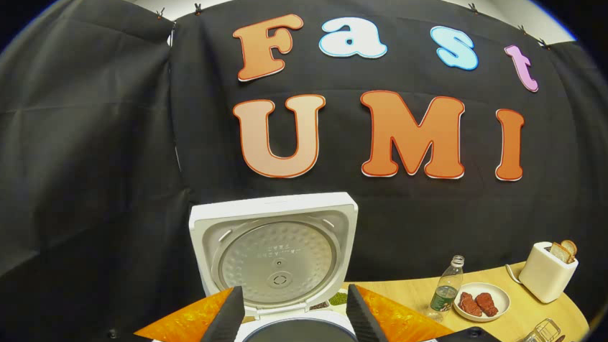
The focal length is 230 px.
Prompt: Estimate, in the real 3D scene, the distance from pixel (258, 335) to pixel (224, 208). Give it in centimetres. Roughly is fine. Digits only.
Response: 26

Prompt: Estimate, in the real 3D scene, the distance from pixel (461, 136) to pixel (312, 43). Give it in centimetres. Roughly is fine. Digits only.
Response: 63

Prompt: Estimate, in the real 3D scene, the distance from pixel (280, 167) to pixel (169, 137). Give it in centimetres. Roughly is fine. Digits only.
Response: 50

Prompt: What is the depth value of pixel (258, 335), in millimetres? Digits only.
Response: 287

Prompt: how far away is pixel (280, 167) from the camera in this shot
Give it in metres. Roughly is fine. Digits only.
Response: 0.77

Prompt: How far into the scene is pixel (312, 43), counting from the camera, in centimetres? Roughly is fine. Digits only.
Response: 73

